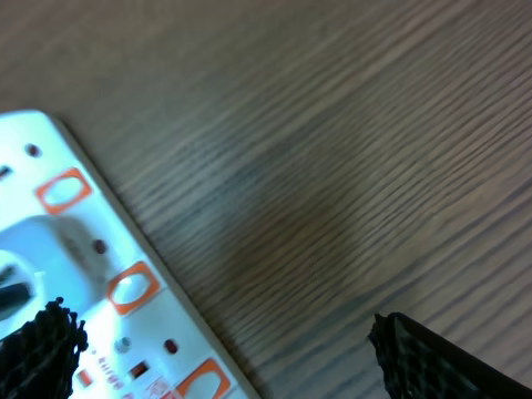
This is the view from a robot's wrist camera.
the power strip L/R of the fingertips: left
the power strip forward distance from tips along the gripper's pointing direction: 7.6 cm
